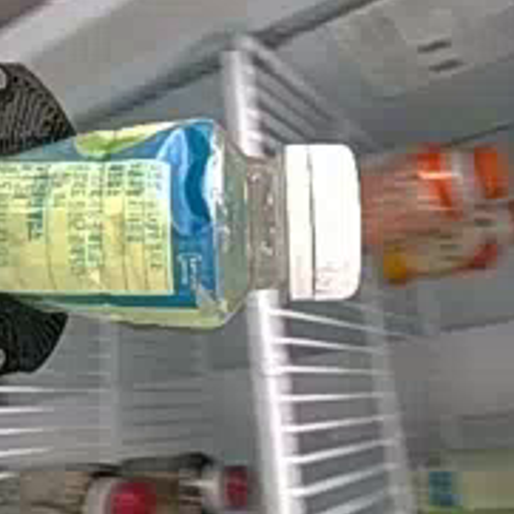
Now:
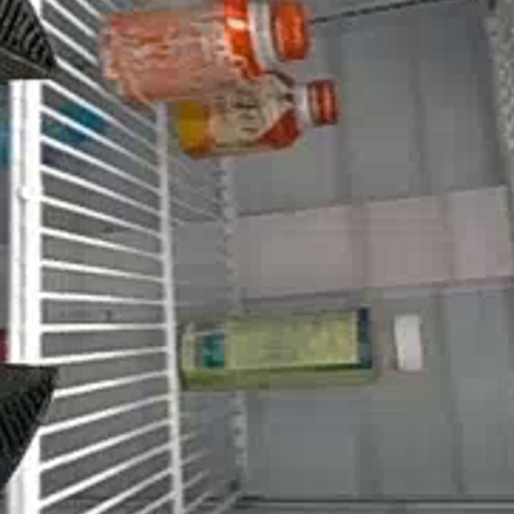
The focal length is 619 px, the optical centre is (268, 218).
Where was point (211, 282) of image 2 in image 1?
[423, 403]
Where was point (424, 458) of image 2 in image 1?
out of view
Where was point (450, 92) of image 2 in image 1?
out of view
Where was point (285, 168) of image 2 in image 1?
[484, 280]
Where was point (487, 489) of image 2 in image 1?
out of view
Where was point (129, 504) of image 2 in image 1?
out of view
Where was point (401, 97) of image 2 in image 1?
out of view
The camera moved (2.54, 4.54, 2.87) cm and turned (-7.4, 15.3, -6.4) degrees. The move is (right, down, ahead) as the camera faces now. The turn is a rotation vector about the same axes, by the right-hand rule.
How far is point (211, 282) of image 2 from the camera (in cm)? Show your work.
Match in image 1: (423, 403)
Lens distortion: small
With the camera's turn undone = (423, 403) rotated by (7.4, -15.3, 6.4) degrees = (237, 321)
Disparity in y = 321 − 282 = 39 px
Pixels from centre = 321 − 218 = 103 px
Depth = (focal length × move down − pixels from centre × move ahead) / disparity = (619 × 4.54 − 103 × 2.87) / 39 = (2810.26 − 295.61) / 39 = 2514.65 / 39 = 64.5 cm
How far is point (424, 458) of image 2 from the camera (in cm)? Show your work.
Match in image 1: out of view, so can't triangulate
Estimated depth ≈ 57.4 cm
